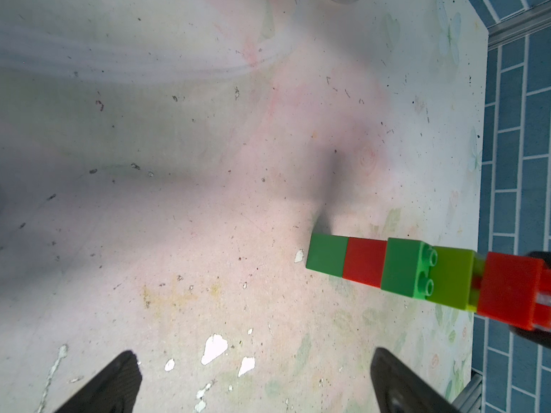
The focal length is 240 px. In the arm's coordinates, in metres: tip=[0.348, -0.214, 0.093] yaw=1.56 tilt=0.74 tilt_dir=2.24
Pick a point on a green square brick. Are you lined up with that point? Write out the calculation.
Green square brick: at (326, 253)
Going straight down, the gripper lands at: (184, 294)
Gap right in the image ≈ 0.114 m
Gap up in the image ≈ 0.017 m
Image right, in the arm's axes = (cos(yaw), sin(yaw)) = (cos(1.56), sin(1.56)) = (0.011, 1.000)
Image up, in the arm's axes = (-sin(yaw), cos(yaw)) = (-1.000, 0.011)
Move = gap right × image right + gap up × image up = 0.114 × (0.011, 1.000) + 0.017 × (-1.000, 0.011) = (-0.016, 0.114) m
New position = tip + move = (0.348, -0.214) + (-0.016, 0.114) = (0.332, -0.100) m
Length of the move = √((-0.016)² + 0.114²) = 0.115 m
Lined up (within 0.02 m)? 0.115 ≥ 0.02, so no
